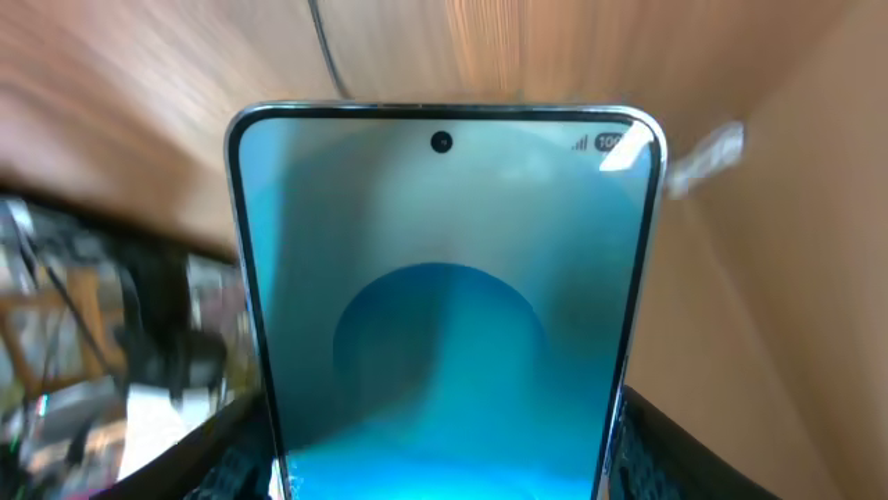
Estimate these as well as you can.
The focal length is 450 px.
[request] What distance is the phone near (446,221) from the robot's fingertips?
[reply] about 4.4 centimetres
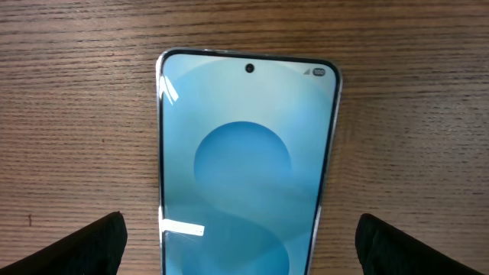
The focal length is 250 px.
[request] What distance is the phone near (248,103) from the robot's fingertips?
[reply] about 4.7 centimetres
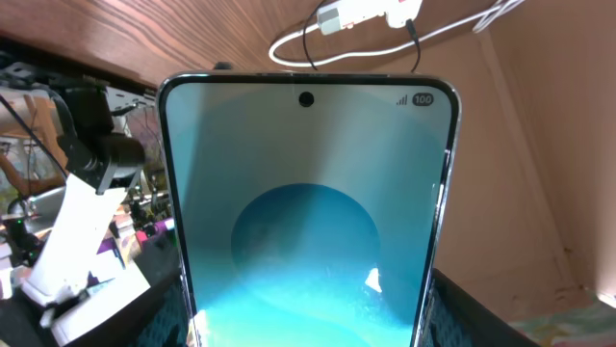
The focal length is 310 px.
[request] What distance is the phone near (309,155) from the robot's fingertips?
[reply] about 4.2 centimetres
